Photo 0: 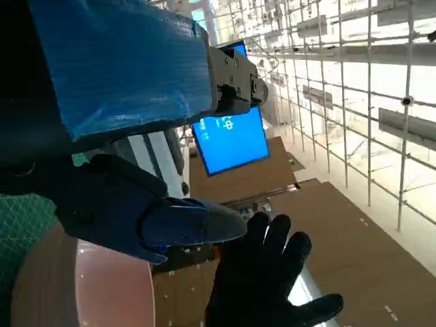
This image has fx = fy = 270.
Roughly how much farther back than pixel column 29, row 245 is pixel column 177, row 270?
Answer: Around 8.1 feet.
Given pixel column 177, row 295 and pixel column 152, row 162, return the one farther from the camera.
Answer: Pixel column 177, row 295.
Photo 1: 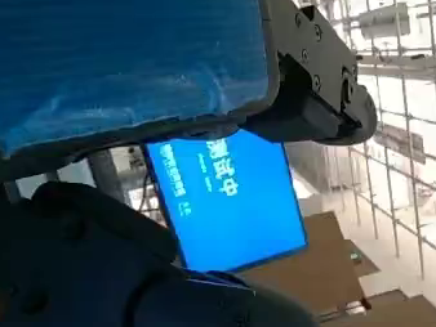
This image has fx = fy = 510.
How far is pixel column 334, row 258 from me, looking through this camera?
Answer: Around 13.3 feet.
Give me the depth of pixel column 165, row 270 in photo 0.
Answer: Around 9.1 feet.
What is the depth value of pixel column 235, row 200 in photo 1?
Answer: Around 4.3 feet.
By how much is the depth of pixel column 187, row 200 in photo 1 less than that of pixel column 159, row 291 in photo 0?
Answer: 4.0 feet.
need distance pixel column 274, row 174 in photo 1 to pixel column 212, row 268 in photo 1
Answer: Around 1.0 feet.
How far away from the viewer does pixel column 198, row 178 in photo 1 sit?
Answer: Around 4.3 feet.
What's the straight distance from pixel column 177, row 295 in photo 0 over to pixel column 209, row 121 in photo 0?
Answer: Around 6.1 feet.
